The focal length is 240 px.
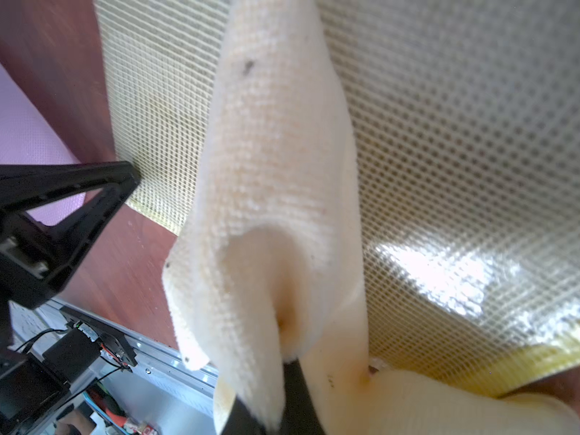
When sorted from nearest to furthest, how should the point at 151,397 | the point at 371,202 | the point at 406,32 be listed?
the point at 406,32 < the point at 371,202 < the point at 151,397

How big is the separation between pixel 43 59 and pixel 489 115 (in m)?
0.221

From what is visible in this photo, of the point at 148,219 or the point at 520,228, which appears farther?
the point at 148,219

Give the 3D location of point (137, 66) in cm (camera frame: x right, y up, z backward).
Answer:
(-7.2, 6.6, -11.0)

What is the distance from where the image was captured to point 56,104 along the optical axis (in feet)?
0.494

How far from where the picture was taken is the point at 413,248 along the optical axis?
4.06 inches

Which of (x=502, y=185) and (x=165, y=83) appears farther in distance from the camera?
(x=165, y=83)

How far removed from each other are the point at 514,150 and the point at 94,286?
0.380 metres

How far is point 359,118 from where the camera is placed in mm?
86

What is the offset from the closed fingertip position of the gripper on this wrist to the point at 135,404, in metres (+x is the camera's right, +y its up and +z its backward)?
(-0.329, -0.319, -0.408)

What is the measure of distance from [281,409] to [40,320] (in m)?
0.655

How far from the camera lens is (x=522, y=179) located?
76 millimetres

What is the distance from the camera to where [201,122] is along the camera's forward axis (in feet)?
0.363

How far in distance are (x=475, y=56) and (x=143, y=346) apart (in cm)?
40.0

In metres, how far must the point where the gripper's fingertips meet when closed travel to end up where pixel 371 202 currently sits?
0.064

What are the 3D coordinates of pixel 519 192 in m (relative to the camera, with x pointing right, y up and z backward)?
(0.070, 0.007, -0.078)

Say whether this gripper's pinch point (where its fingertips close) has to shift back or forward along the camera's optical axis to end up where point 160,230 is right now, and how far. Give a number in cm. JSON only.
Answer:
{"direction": "forward", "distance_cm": 7.5}

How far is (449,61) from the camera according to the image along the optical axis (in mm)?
69

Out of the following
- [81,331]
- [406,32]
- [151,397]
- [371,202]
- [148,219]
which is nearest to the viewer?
[406,32]

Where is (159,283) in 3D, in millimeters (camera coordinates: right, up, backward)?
(-115, -54, -210)

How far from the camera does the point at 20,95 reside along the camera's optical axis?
161mm

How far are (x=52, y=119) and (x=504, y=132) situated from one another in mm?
245

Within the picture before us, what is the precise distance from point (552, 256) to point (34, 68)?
269 mm

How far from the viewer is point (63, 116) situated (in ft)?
0.502

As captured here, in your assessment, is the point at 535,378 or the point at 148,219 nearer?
the point at 535,378

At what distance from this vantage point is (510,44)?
64mm

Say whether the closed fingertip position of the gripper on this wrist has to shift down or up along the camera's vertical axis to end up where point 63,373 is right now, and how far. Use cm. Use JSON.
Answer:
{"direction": "down", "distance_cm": 16.8}
